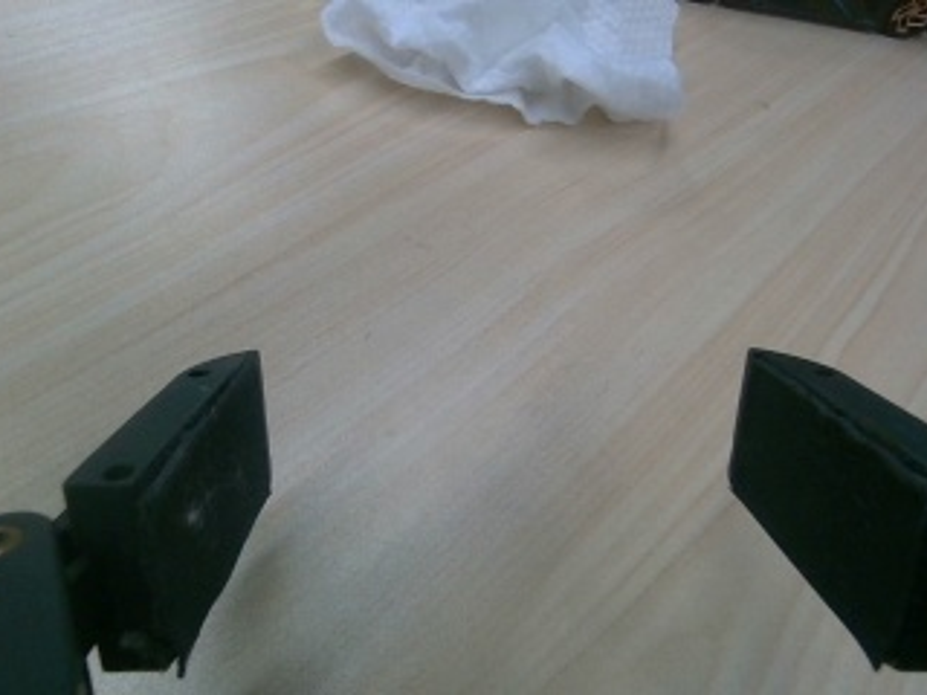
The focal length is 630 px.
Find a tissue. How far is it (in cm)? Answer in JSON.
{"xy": [519, 50], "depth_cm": 19.1}
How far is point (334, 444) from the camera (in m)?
0.123
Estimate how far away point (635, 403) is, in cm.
14.0
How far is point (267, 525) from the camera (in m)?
0.112
